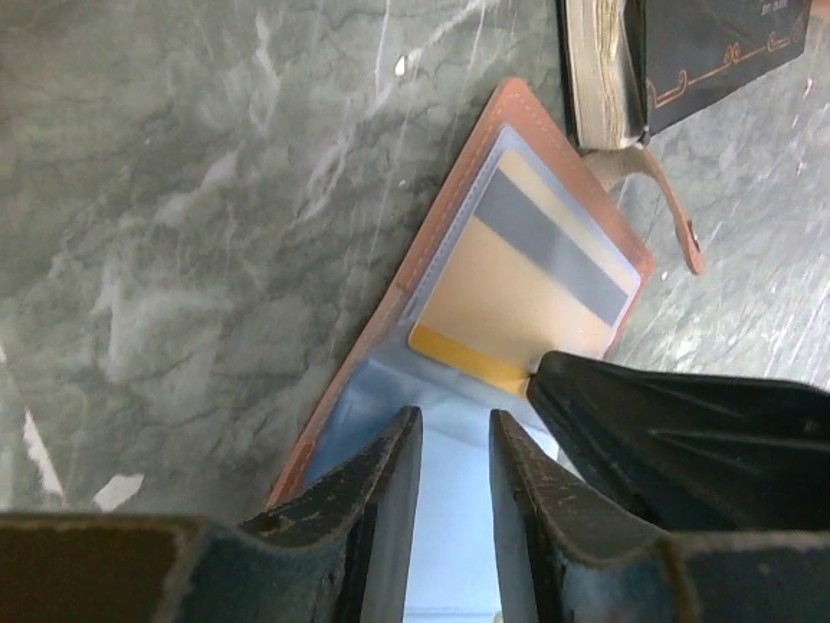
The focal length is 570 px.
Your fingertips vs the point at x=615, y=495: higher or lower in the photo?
higher
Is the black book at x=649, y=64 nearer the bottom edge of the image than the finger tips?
no
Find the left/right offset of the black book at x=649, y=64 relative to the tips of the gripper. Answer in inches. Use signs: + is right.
1.9
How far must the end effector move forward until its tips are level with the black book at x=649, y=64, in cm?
7.0
